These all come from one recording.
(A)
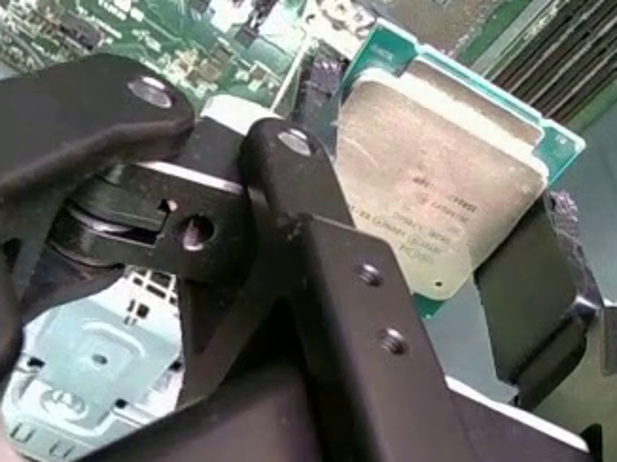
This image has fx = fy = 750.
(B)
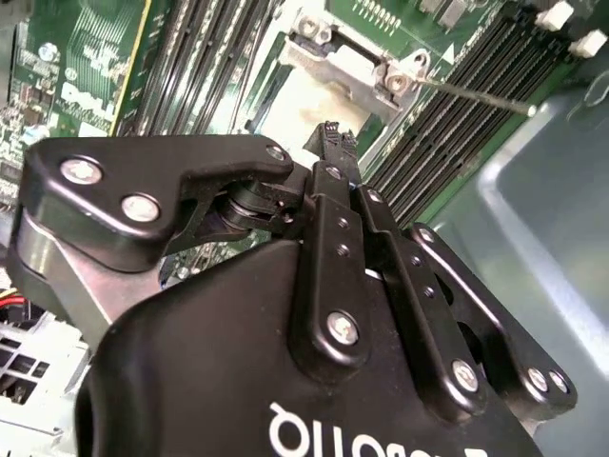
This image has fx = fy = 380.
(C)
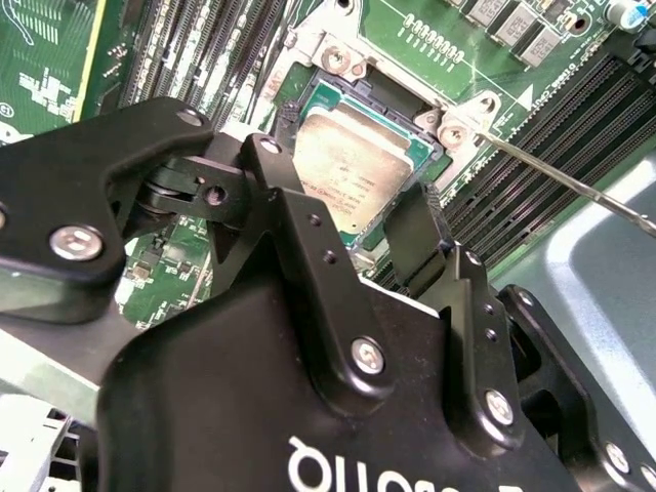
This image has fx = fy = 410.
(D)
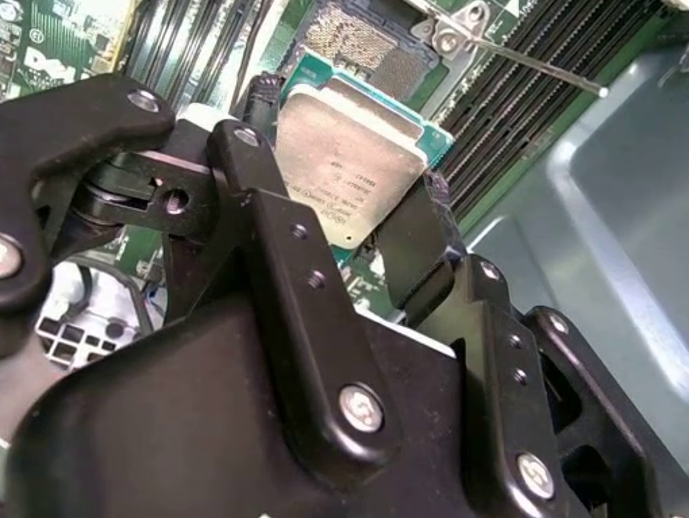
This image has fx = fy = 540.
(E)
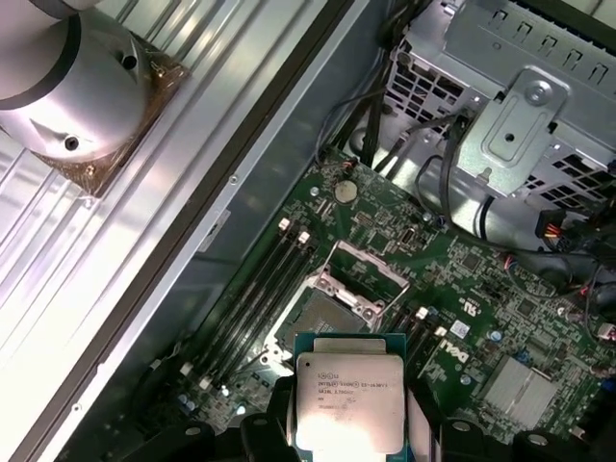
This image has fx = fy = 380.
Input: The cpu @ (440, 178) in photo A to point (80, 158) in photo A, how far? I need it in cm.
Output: 7.6 cm
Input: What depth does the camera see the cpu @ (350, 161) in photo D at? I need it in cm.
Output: 14.8 cm
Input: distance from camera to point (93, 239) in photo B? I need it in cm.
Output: 7.0 cm
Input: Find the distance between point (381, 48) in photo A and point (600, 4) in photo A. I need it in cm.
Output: 19.1 cm
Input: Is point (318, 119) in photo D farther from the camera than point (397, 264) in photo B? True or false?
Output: True
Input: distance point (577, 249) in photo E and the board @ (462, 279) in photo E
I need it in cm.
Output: 9.7 cm
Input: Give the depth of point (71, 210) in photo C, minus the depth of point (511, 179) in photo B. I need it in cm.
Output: -11.8 cm
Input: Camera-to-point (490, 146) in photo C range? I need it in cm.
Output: 14.2 cm
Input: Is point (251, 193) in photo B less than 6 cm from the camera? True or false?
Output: False
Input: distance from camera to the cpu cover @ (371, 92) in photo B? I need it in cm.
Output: 17.3 cm
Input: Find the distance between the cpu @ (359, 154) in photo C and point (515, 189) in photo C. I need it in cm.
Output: 6.2 cm
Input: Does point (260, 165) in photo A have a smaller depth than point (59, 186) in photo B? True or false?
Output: False
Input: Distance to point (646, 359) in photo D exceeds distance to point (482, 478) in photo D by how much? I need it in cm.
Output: 8.6 cm
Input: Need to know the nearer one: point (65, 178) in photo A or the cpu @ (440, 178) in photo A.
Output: Point (65, 178) in photo A
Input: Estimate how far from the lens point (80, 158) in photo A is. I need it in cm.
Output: 9.3 cm
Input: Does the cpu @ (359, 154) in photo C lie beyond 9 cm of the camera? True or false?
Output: True
